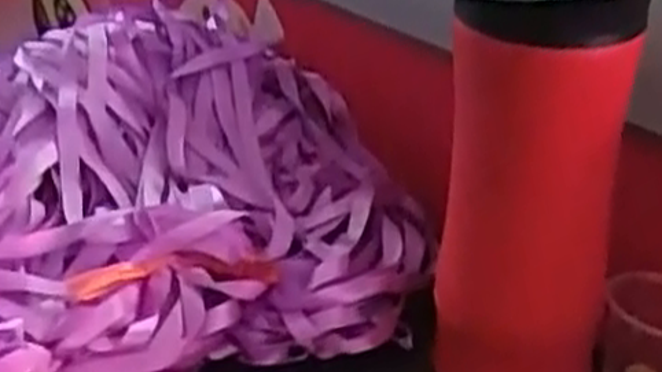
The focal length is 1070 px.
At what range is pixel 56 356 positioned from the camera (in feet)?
1.478

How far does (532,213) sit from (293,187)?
183 mm

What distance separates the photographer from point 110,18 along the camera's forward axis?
654 millimetres

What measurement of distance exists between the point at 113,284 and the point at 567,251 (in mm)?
195

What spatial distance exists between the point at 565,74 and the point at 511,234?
6.6 centimetres

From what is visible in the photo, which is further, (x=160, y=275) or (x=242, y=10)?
(x=242, y=10)

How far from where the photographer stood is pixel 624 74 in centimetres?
39.9

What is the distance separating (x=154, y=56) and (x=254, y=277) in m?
0.200

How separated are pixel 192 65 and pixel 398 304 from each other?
0.206 m

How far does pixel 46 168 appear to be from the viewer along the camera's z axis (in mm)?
543

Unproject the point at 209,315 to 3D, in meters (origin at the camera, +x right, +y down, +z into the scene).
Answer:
(-0.053, 0.057, 0.474)

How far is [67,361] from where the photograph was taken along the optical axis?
0.450m

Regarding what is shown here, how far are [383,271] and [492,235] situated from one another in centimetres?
10.2

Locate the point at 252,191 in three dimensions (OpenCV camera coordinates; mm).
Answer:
(-39, 3, 533)

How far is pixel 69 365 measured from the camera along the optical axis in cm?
45.0

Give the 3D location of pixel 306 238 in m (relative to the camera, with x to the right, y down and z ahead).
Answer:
(-0.012, 0.025, 0.519)

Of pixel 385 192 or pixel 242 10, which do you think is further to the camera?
pixel 242 10

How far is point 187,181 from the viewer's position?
1.775 ft

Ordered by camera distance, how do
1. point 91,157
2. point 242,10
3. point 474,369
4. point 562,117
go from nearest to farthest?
point 562,117, point 474,369, point 91,157, point 242,10

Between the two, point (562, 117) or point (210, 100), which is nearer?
point (562, 117)

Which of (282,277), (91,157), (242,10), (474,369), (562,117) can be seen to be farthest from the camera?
(242,10)

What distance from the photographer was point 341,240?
52.5 cm

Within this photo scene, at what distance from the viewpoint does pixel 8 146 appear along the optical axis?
55.7cm
